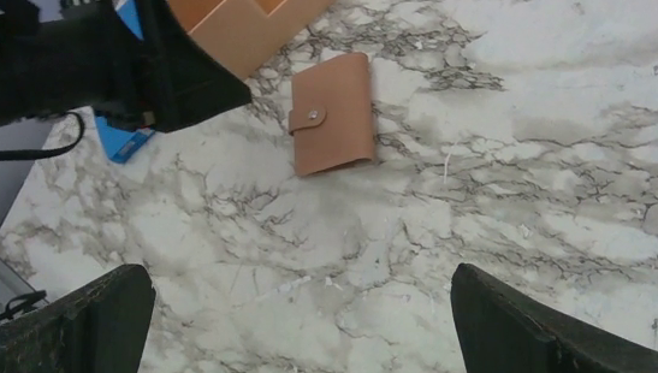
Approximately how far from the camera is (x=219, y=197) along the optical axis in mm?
520

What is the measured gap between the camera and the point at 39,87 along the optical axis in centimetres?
30.4

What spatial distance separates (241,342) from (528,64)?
0.334 meters

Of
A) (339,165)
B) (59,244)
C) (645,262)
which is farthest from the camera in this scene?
(59,244)

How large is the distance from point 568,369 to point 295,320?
37.5 cm

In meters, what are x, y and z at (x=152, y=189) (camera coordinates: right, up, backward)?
(-0.194, -0.004, -0.568)

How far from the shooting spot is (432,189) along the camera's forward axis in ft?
1.380

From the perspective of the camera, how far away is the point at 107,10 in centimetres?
31.9

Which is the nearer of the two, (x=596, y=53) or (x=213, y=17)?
(x=596, y=53)

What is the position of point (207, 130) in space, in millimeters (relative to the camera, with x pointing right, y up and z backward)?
(-130, 59, -557)

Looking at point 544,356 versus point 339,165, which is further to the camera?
point 339,165

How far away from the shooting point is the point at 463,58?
0.446m

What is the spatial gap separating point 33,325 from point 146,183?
1.658 feet

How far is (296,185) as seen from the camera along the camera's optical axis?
48.2 cm

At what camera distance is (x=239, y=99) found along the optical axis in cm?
39.4

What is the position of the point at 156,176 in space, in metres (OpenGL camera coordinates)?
(-0.190, 0.011, -0.572)

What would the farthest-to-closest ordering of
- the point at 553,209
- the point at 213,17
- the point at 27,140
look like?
the point at 27,140 > the point at 213,17 > the point at 553,209

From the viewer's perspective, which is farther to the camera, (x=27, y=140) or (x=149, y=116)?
(x=27, y=140)

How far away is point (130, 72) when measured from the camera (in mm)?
332

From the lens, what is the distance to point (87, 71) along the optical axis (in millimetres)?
319

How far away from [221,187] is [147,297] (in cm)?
38.3

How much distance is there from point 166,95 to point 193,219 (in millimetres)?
214

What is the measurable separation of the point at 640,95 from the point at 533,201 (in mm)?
103
